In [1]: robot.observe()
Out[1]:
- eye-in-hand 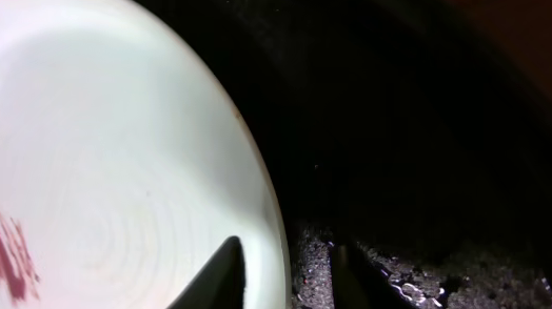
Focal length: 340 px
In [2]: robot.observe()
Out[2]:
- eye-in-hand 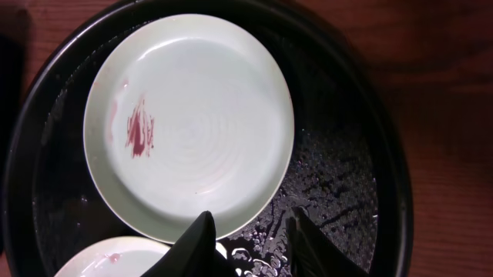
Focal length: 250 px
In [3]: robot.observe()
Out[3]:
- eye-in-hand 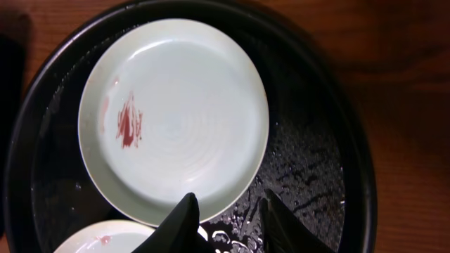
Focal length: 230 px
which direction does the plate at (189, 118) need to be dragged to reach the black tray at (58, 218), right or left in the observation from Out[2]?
left

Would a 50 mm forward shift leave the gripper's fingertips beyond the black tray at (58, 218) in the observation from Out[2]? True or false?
false

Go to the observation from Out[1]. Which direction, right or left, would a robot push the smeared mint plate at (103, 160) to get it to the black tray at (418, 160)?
right

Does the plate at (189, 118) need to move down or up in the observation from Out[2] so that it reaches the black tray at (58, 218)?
down

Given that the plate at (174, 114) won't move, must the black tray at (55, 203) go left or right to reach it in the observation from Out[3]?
right

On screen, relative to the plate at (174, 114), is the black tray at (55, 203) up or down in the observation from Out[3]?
down

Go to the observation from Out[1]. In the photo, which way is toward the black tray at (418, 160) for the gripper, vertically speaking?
up

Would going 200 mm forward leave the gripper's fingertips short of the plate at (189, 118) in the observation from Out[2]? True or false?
false

